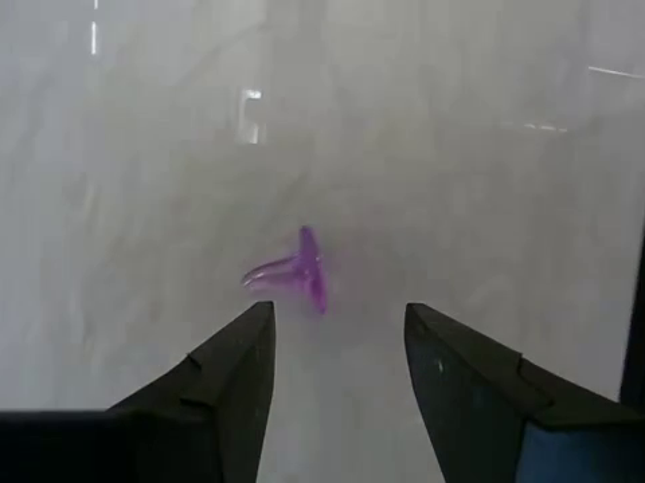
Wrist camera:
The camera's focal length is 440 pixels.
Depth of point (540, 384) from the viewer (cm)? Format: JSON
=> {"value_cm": 6.7}
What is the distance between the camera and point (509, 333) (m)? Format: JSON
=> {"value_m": 0.142}
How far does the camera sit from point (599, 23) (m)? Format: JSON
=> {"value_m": 0.137}
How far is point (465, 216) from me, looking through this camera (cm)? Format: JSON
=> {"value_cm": 13.3}
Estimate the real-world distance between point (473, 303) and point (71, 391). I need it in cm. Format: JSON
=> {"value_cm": 11.8}
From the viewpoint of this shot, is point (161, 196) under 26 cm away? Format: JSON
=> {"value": true}
